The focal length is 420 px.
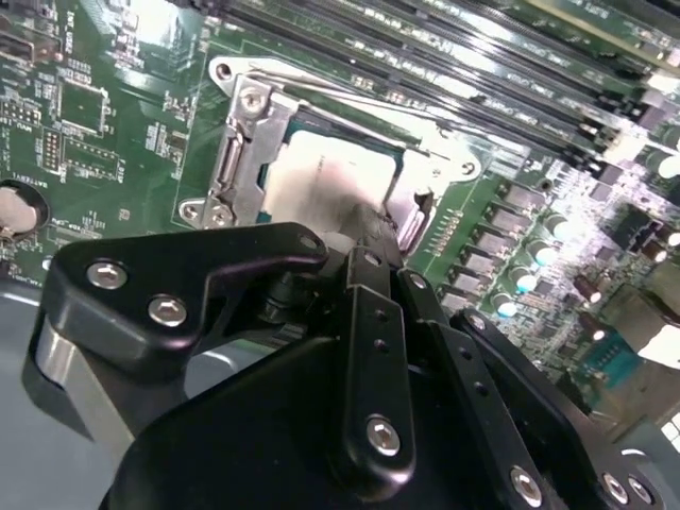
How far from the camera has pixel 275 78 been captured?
0.467 ft

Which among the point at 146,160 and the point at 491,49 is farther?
the point at 146,160

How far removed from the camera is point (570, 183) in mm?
162

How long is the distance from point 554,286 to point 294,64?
143 mm

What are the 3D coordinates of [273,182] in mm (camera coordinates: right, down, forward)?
(-24, -26, 157)

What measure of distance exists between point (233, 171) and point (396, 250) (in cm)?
6.6

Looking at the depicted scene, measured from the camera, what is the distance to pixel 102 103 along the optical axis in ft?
0.49

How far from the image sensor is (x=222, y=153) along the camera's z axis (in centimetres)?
15.2

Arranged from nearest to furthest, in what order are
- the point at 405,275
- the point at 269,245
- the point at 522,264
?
the point at 269,245
the point at 405,275
the point at 522,264

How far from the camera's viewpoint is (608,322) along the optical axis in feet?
0.61

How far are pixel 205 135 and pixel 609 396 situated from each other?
0.22 metres

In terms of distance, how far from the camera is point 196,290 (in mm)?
80

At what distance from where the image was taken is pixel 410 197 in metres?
0.16

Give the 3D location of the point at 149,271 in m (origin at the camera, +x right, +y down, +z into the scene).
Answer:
(-0.035, 0.004, 0.078)

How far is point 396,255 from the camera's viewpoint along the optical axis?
142 mm

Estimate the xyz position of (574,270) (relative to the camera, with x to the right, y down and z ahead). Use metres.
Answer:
(0.103, 0.008, 0.182)

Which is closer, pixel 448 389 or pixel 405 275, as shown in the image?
pixel 448 389

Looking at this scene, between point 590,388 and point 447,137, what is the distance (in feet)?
0.48

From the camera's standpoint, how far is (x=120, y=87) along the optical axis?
147 millimetres

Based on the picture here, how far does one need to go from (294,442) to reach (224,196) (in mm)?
115

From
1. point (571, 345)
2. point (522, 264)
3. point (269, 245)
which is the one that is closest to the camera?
point (269, 245)

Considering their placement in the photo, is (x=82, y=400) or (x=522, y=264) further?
(x=522, y=264)

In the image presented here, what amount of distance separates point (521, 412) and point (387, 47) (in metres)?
0.12
